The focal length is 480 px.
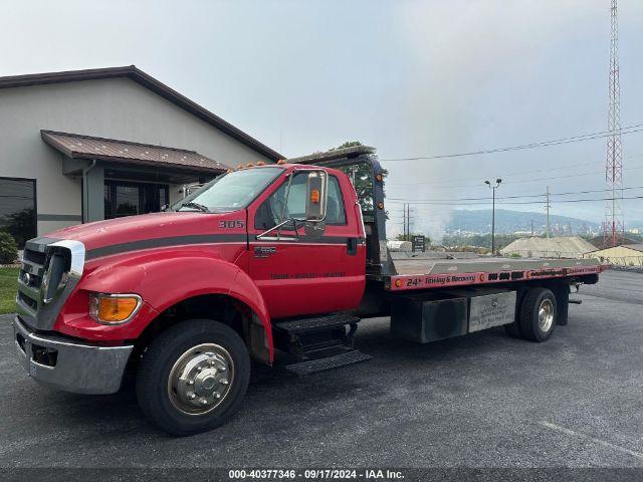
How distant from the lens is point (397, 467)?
341 cm

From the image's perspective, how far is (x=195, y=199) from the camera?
5.06 metres

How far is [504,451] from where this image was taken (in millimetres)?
3686

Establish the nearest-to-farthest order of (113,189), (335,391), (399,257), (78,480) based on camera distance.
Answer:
(78,480)
(335,391)
(399,257)
(113,189)

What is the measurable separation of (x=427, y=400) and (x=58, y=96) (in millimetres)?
14830

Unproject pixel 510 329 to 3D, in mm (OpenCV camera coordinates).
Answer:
(3022, 1419, 7672)

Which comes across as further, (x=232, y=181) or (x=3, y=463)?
(x=232, y=181)

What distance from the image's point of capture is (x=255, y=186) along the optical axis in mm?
4727

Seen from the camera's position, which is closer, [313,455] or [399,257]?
[313,455]

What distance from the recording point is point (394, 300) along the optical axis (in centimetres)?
602

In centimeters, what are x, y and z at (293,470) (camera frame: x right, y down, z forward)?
(-19, 160, 334)

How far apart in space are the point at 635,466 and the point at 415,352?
10.9 feet

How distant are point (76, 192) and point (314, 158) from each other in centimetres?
1181

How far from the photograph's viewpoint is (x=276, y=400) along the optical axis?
4.73m

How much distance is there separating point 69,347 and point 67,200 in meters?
13.3

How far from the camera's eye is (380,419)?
4.27 meters

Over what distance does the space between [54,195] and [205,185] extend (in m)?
11.7

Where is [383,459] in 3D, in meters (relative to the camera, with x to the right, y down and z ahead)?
(0.45, 1.60, 3.52)

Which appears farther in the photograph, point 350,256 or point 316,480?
point 350,256

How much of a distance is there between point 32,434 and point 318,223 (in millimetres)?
2992

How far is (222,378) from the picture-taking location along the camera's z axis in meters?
3.95

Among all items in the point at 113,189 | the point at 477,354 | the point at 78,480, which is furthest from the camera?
the point at 113,189

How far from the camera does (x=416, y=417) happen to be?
14.2 ft
